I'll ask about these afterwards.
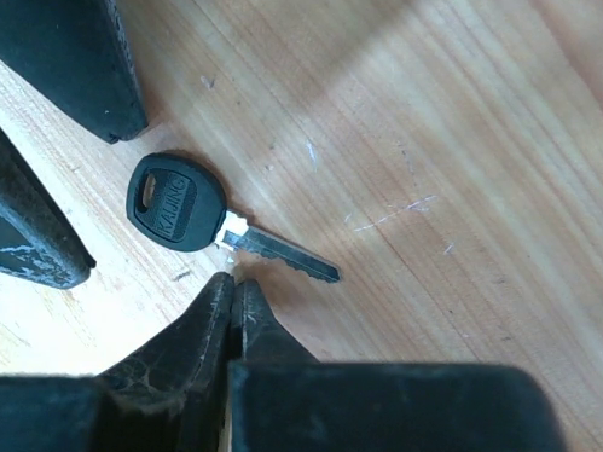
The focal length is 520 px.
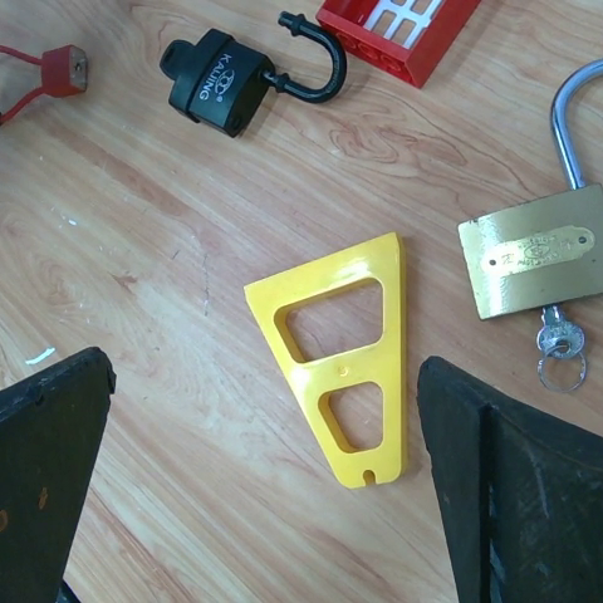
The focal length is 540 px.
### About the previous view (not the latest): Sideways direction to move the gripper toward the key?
Left.

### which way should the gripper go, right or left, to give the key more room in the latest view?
Left.

